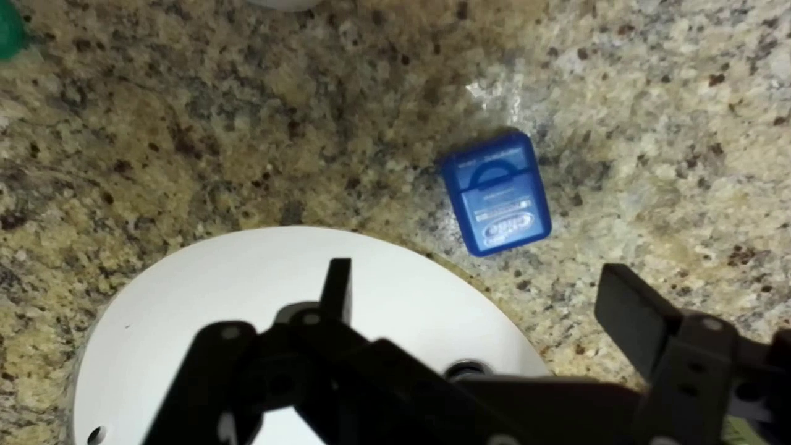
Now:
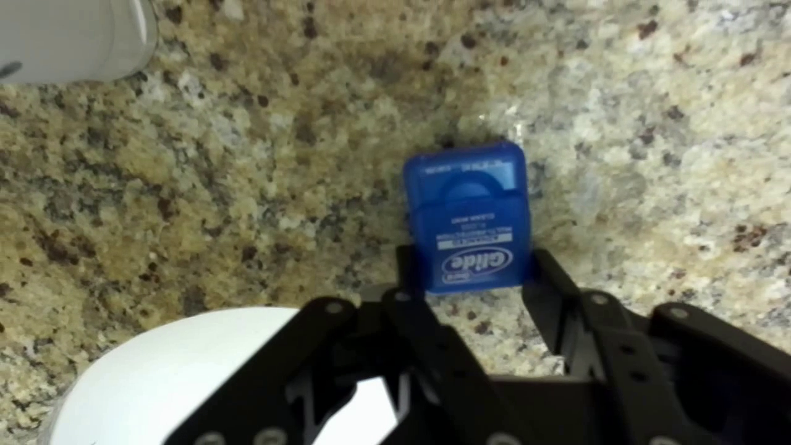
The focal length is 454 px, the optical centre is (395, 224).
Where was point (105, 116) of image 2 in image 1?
[267, 39]
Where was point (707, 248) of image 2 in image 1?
[709, 258]
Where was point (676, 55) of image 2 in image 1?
[730, 105]
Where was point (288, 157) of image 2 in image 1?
[411, 111]
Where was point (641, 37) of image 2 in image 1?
[710, 84]
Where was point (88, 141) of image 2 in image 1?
[244, 56]
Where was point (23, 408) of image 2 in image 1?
[107, 275]
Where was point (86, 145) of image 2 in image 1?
[242, 59]
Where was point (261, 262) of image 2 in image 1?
[360, 193]
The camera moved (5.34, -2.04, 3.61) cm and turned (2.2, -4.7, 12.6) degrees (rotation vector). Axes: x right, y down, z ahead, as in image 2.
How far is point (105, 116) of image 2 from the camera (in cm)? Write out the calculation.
In image 1: (267, 39)
Lens distortion: small
Corrected for the turn = (267, 39) rotated by (-2.2, 4.7, -12.6) degrees = (274, 90)
Disparity in x = 274 − 105 = 169 px
Pixels from centre = 274 − 395 = -121 px
Depth = (focal length × move right − pixels from centre × move ahead) ÷ disparity = (454 × 5.34 − (-121) × 3.61) ÷ 169 = (2424.36 − (-436.81)) ÷ 169 = 2861.17 ÷ 169 = 16.9 cm
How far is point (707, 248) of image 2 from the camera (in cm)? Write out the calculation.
In image 1: (709, 258)
Lens distortion: small
Corrected for the turn = (709, 258) rotated by (-2.2, 4.7, -12.6) degrees = (769, 200)
Disparity in x = 769 − 707 = 62 px
Pixels from centre = 769 − 395 = 374 px
Depth = (focal length × move right − pixels from centre × move ahead) ÷ disparity = (454 × 5.34 − 374 × 3.61) ÷ 62 = (2424.36 − 1350.14) ÷ 62 = 1074.22 ÷ 62 = 17.3 cm
